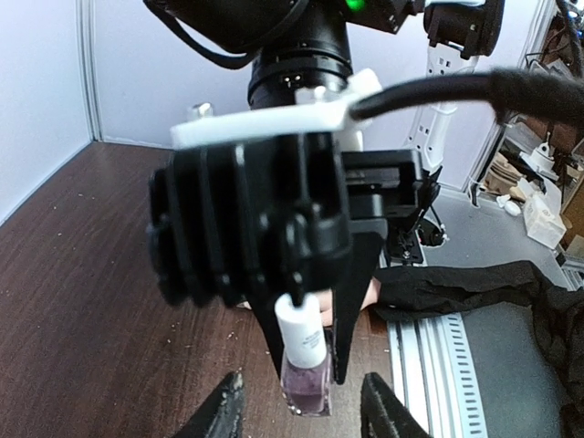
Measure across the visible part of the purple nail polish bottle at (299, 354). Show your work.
True size ≈ 1.9 cm
Edges: (283, 356), (329, 353)
Size in pixels = sqrt((329 - 283)^2 + (356 - 353)^2) = 46 px
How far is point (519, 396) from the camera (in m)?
0.316
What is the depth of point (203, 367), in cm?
31.4
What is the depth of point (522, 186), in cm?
75.1
